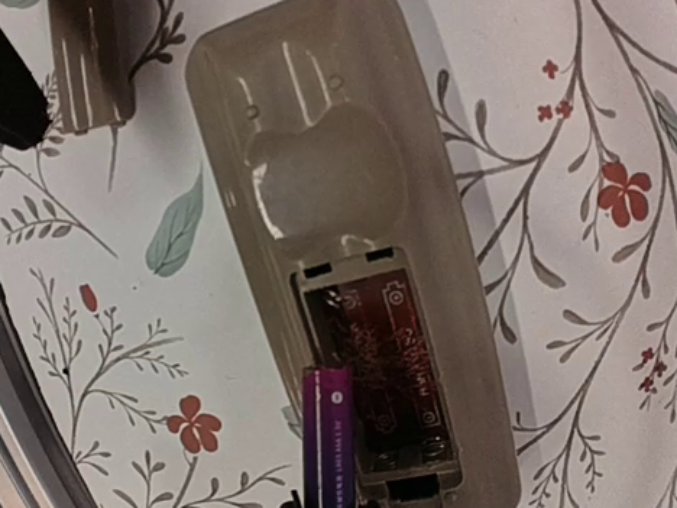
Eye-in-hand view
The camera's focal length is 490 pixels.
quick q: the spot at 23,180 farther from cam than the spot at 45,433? no
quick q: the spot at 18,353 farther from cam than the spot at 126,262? yes
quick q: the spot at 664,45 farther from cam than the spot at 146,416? no
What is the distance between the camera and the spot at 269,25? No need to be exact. The distance from the camera to the spot at 269,25 is 9 cm.
